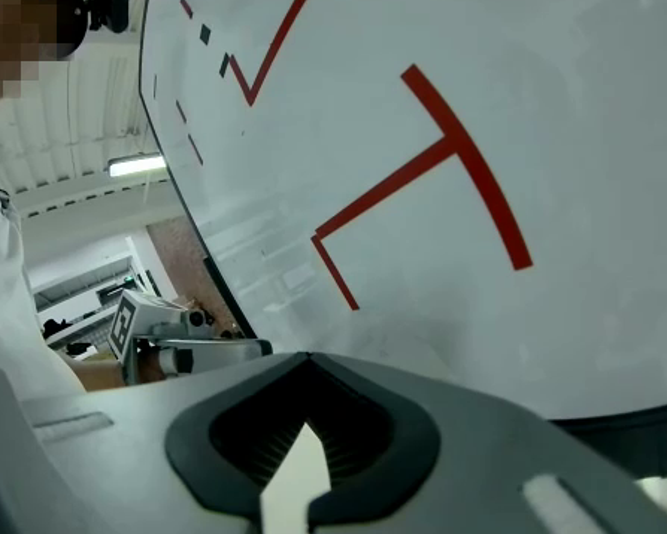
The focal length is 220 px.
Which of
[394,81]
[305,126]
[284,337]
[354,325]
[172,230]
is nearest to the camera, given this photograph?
[394,81]

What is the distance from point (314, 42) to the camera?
0.357 feet

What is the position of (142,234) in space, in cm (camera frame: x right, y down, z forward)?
(-511.6, -75.1, 479.5)

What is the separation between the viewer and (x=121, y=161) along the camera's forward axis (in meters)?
1.330

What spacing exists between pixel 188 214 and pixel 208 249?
0.344 ft

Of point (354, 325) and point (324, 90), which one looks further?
point (354, 325)

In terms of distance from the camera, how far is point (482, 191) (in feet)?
0.338

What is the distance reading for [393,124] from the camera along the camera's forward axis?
0.113m

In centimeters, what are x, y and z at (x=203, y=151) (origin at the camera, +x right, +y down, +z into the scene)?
(-19.6, -17.3, 28.0)

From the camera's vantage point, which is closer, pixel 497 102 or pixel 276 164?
pixel 497 102

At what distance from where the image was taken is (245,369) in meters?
0.086

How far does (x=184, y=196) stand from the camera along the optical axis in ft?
1.432

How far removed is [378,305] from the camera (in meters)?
0.193

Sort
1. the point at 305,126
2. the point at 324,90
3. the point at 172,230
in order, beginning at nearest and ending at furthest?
the point at 324,90
the point at 305,126
the point at 172,230

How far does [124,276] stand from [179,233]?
3.181 metres

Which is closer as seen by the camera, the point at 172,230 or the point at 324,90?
the point at 324,90

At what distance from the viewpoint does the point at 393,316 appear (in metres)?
0.188

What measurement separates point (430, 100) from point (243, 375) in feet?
0.508

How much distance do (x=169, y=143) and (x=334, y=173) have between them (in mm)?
473

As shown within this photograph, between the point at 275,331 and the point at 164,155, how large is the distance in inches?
19.94

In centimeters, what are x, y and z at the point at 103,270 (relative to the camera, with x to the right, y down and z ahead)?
(-243.4, 11.2, 172.1)

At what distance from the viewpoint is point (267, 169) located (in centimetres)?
20.3

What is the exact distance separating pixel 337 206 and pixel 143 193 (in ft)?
11.912
